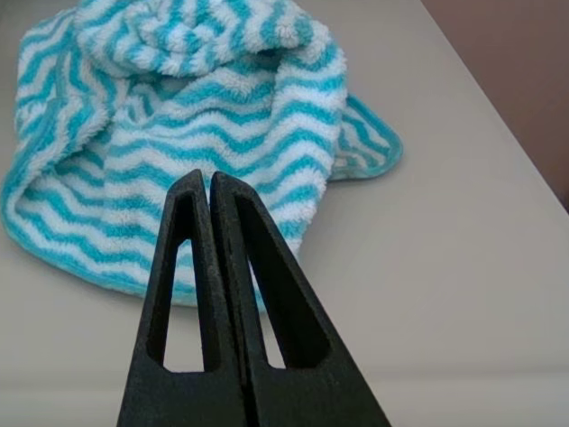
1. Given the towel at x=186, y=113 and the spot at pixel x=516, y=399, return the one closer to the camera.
The spot at pixel x=516, y=399.
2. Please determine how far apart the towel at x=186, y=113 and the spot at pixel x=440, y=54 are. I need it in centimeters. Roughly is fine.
About 22 cm.
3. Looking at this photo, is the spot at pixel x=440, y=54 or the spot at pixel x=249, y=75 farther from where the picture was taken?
The spot at pixel x=440, y=54.
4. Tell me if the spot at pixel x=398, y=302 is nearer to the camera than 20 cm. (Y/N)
N.
